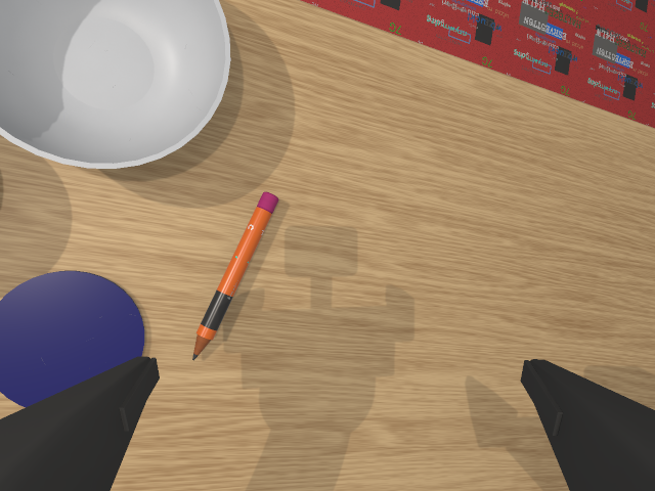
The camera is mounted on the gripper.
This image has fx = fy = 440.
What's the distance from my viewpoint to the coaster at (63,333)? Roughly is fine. roughly 11 in
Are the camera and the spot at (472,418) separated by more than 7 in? yes
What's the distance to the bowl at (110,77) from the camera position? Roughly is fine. roughly 11 in
